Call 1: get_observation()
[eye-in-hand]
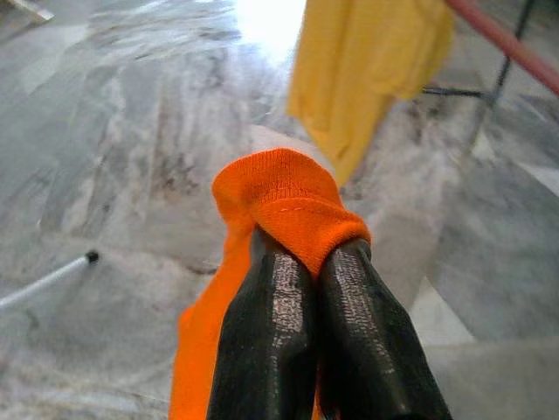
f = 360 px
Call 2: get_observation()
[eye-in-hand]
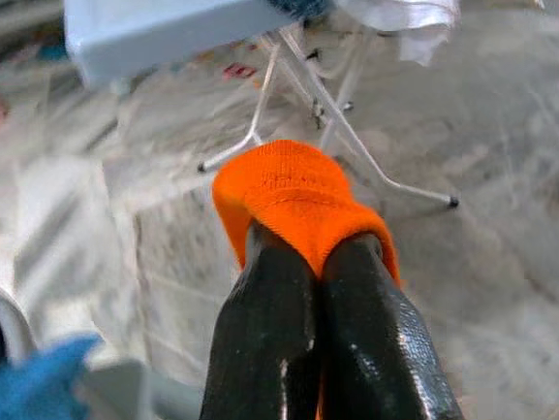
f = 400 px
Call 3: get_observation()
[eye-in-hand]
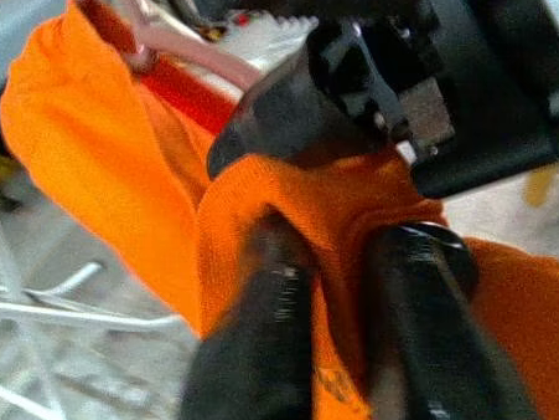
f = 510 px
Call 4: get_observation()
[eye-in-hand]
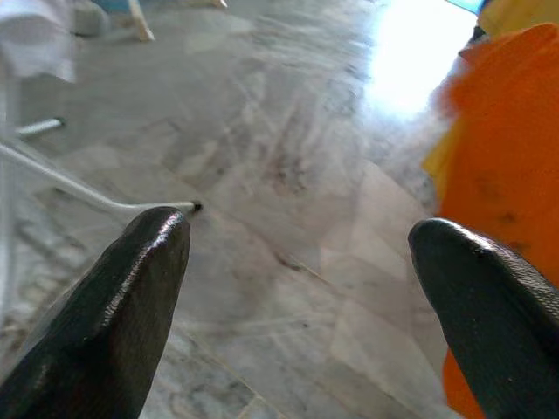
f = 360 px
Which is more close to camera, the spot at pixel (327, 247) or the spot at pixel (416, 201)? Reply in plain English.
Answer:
The spot at pixel (327, 247) is nearer.
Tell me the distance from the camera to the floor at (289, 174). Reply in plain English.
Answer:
It's 105.6 centimeters away.
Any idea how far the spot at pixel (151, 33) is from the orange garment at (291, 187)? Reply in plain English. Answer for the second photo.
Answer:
~36.5 centimeters
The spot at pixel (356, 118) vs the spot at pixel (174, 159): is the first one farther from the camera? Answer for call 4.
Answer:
yes
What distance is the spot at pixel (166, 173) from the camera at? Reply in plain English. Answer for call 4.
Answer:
The spot at pixel (166, 173) sits about 97.8 centimeters away.
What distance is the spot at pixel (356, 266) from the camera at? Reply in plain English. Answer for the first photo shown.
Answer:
Somewhere near 6.8 centimeters.
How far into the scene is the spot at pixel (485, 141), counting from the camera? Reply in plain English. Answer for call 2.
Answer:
Roughly 116.0 centimeters from the viewpoint.
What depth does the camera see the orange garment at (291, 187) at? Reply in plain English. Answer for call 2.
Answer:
8.3 centimeters.
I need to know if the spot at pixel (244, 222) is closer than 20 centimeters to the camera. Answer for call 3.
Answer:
yes
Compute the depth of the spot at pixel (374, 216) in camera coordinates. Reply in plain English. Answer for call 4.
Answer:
Somewhere near 101.7 centimeters.
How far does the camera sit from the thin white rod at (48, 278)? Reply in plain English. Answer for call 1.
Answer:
I'd say 77.1 centimeters.
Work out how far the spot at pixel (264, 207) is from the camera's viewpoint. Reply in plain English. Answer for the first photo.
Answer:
Maybe 8.3 centimeters.
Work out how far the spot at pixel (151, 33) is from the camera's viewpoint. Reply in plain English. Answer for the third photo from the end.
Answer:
38.0 centimeters, roughly.
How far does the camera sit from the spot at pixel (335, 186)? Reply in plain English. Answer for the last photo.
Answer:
106.3 centimeters from the camera.
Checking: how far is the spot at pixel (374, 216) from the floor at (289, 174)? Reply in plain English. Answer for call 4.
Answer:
They're about 27.9 centimeters apart.
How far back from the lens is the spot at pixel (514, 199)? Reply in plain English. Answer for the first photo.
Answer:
I'd say 91.7 centimeters.
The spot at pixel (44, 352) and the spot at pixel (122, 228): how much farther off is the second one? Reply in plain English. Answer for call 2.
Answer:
81.4 centimeters farther.
